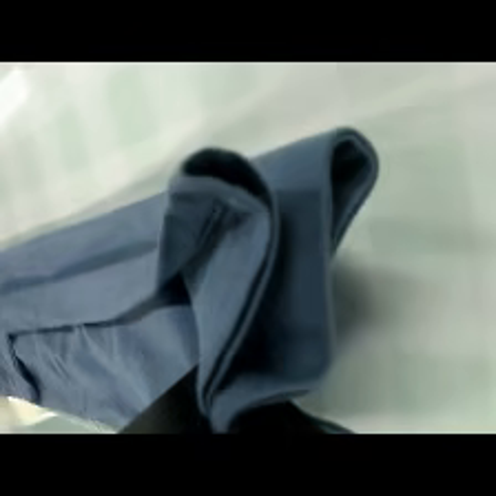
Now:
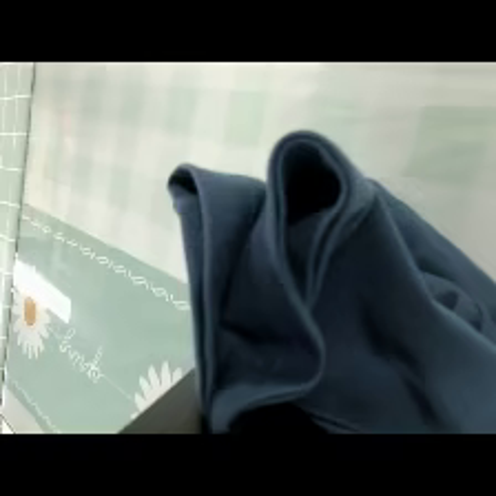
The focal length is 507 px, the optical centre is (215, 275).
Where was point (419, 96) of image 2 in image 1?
[38, 220]
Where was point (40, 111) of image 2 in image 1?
out of view
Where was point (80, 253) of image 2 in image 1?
out of view
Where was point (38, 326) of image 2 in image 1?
out of view
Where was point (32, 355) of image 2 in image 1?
out of view
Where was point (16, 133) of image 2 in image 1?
out of view
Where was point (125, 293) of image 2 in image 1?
out of view
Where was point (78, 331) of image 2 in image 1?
out of view
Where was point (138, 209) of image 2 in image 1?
out of view
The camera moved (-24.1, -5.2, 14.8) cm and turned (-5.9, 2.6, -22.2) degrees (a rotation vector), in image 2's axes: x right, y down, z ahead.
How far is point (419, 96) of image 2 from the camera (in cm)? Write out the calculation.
Match in image 1: (38, 220)
Lens distortion: small
Without the rotation = (38, 220) rotated by (5.9, -2.6, 22.2) degrees = (54, 96)
Shift in x = 54 - 419 = -365 px
Pixels from centre = 54 - 215 = -161 px
Depth = (focal length × move right - pixels from centre × move ahead) / shift = (507 × (-24.1) - (-161) × 14.8) / (-365) = (-12218.7 - (-2382.8)) / (-365) = -9835.9 / (-365) = 26.9 cm
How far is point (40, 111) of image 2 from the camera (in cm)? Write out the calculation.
Match in image 1: out of view, so can't triangulate
Estimated depth ≈ 63.3 cm
